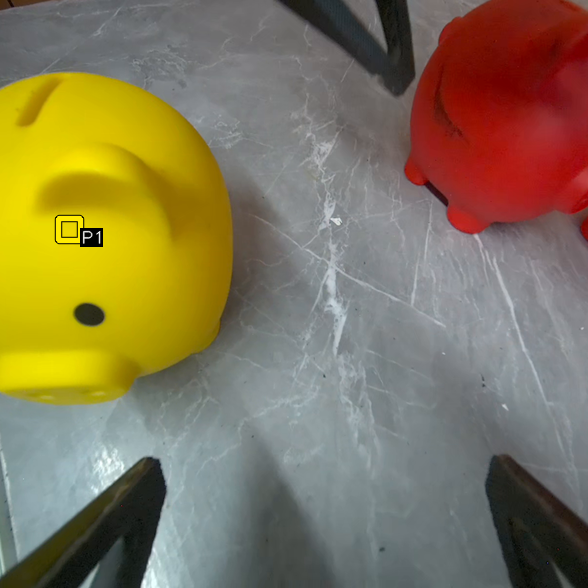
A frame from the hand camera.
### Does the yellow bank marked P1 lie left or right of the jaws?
left

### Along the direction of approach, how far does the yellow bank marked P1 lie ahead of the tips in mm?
approx. 23 mm

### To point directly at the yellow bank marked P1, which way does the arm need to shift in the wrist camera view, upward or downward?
up

